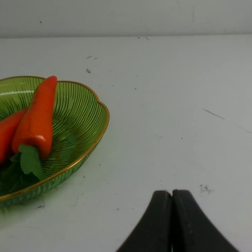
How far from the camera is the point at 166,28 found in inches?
28.58

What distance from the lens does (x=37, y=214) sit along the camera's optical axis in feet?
1.029

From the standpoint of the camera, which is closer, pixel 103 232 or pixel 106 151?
pixel 103 232

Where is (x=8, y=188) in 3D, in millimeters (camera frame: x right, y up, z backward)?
(-115, -62, -329)

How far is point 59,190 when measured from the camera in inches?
13.37

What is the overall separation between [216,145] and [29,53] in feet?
1.468

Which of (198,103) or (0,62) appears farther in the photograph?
(0,62)

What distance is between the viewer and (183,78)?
547mm

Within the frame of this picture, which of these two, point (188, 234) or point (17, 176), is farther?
point (17, 176)

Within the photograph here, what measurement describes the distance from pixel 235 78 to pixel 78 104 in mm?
276

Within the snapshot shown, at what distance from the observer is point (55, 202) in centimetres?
32.5

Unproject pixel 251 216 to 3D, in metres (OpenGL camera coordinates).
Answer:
(0.119, -0.086, -0.290)

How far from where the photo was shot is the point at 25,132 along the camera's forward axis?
35.6cm

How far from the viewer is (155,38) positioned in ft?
2.365

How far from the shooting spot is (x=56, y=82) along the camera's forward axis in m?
0.452

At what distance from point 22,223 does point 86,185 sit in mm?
69

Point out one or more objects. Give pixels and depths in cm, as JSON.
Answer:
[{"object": "green plate", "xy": [81, 115], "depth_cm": 42.5}]

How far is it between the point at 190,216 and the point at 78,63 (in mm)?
559
